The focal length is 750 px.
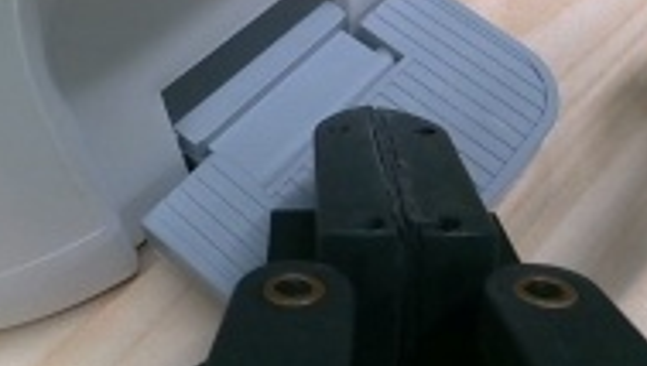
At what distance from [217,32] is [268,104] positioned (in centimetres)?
2.3

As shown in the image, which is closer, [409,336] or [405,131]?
[409,336]

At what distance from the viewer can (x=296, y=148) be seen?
122 mm

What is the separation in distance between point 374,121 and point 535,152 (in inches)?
1.37

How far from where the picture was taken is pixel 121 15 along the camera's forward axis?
3.33 inches

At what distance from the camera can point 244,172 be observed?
0.119m

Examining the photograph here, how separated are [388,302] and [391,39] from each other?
0.214 ft

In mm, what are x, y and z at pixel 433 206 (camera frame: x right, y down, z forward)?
(12, 3, 81)

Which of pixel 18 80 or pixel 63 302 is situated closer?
pixel 18 80

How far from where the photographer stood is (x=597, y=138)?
134mm

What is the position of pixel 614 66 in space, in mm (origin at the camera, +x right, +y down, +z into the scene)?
(56, -23, 143)

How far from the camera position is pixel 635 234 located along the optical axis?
0.124 m

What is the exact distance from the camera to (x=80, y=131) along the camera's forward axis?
0.306 ft

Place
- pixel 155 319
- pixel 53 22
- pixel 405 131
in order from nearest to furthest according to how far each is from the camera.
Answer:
pixel 53 22, pixel 405 131, pixel 155 319

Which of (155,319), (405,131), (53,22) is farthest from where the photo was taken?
(155,319)

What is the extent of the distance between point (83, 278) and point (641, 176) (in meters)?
0.095

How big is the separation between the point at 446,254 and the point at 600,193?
0.063 m

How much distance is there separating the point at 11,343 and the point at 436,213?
0.256 feet

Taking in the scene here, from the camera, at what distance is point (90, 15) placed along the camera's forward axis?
0.080 meters

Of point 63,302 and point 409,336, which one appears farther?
point 63,302

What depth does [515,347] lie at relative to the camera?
6.3 cm

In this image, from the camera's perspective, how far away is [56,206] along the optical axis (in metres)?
0.098

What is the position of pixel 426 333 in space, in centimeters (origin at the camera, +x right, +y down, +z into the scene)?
(1.0, 1.5, 7.7)
